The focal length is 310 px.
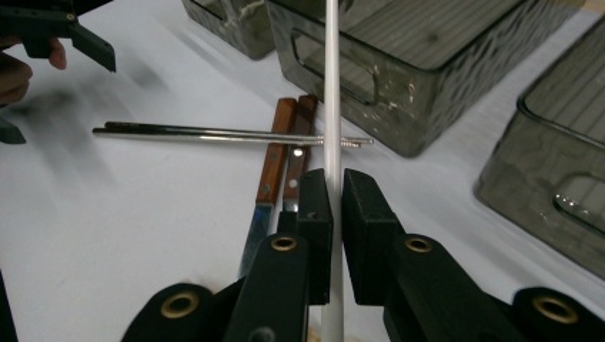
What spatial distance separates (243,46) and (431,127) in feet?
0.666

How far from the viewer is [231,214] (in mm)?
214

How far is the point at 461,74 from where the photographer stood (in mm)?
182

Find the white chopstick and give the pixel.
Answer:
(331, 86)

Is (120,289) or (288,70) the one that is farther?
(288,70)

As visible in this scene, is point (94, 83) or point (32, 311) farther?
point (94, 83)

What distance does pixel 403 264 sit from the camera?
62 millimetres

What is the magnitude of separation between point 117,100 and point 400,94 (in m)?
0.276

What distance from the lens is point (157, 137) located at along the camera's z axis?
265mm

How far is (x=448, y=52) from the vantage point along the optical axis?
278mm

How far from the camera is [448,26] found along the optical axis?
0.299 m

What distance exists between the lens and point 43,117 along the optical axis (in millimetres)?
311

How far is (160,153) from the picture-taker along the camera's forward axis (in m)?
0.259

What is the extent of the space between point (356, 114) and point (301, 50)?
6.4 cm

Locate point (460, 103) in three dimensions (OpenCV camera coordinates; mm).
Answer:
(109, -47, 214)

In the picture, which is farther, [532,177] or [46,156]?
[46,156]

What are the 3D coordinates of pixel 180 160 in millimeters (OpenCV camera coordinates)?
(-98, -9, 251)

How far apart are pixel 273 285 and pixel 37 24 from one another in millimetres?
310
